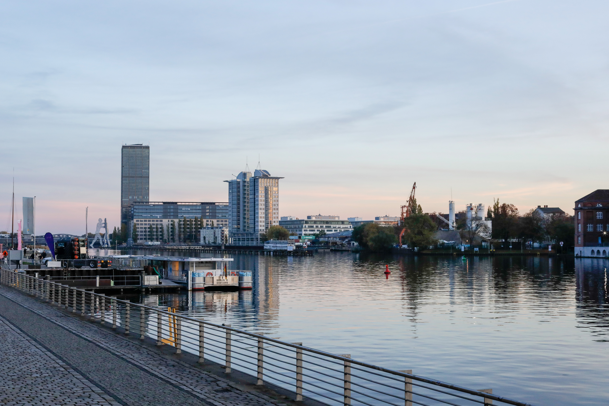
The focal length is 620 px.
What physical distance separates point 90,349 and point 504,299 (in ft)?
157

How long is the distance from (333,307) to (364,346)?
19581mm

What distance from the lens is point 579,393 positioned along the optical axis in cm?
2428

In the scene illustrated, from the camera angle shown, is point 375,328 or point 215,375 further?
point 375,328

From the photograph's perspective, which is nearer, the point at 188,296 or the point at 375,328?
the point at 375,328

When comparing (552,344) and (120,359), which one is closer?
(120,359)

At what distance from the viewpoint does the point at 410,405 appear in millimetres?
11969

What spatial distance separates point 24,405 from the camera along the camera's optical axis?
43.8 feet

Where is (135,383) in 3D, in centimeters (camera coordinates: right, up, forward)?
(-421, -450, 1549)

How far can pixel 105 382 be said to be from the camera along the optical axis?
611 inches

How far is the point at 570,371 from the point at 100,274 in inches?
2155

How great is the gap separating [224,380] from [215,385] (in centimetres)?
64

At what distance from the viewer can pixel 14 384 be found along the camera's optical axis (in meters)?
15.4

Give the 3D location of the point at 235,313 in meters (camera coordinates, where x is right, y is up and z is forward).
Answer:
(-5.55, -8.89, 50.03)

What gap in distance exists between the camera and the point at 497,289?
238 ft

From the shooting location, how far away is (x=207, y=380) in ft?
52.9

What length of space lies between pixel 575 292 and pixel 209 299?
39084mm

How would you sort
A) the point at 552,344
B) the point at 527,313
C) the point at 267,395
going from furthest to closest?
the point at 527,313 → the point at 552,344 → the point at 267,395

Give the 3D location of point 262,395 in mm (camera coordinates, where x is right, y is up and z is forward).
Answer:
(-1002, -4597, 14828)

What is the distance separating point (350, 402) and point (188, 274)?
57706 mm

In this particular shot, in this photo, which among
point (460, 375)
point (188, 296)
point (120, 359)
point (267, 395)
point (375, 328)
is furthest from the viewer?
point (188, 296)

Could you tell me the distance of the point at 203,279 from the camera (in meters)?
70.5

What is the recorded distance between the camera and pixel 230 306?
5578cm
